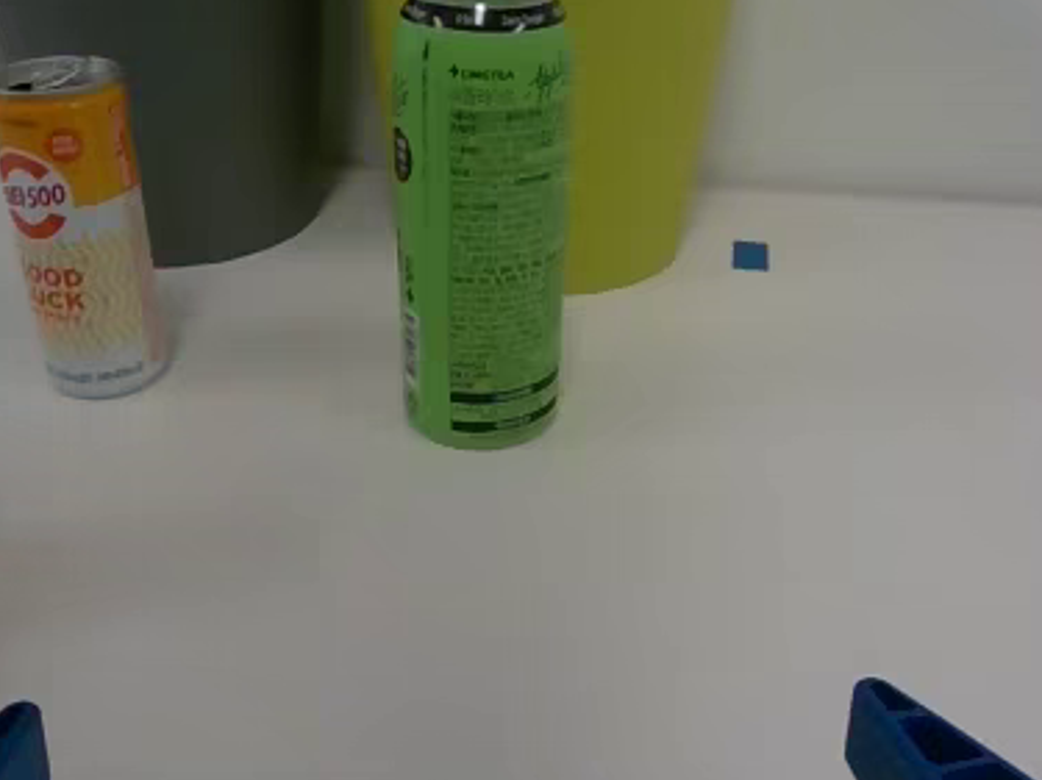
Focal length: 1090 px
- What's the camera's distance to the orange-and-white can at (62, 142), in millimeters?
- 410 mm
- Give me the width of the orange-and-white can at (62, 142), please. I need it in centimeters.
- 4.9 cm
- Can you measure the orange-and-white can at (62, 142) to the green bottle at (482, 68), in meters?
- 0.167 m
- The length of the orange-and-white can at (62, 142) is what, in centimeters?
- 14.1 cm
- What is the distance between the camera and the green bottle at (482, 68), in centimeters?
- 35.3 cm
